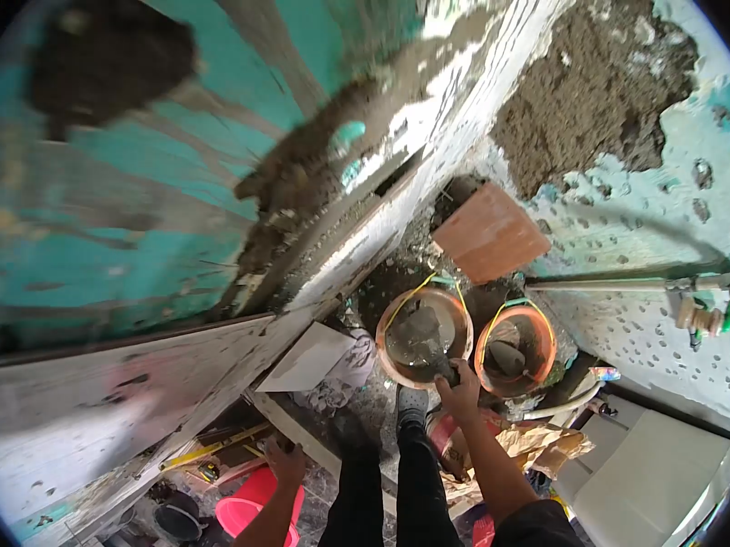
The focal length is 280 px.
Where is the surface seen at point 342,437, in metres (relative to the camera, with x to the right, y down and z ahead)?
(-0.077, 0.591, 0.886)

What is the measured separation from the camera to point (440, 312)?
832 mm

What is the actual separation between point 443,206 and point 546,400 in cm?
91.0

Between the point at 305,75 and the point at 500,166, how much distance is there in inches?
25.56

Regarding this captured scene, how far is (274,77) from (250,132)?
2.3cm

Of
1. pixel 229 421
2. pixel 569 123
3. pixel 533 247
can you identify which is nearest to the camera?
pixel 569 123

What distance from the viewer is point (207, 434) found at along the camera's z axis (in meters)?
0.757

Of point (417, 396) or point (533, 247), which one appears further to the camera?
point (417, 396)

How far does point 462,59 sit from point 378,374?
96.0 cm

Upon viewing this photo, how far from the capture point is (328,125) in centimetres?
13.4

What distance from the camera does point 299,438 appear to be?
2.668 ft

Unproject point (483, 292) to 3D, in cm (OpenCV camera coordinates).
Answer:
(44.3, 6.9, 98.7)

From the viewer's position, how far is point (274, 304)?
0.929 feet

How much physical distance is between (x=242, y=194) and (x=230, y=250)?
0.042 meters

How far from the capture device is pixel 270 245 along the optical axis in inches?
8.10

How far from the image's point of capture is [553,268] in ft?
2.376

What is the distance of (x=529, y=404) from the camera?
0.938 metres

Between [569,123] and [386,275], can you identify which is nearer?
[569,123]

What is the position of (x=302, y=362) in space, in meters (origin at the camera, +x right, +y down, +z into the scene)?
(-0.201, 0.290, 0.870)

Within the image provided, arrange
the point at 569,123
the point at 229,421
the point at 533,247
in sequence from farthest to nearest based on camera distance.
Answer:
the point at 229,421 → the point at 533,247 → the point at 569,123

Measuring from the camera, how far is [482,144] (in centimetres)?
57.3

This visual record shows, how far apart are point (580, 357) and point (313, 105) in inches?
52.78
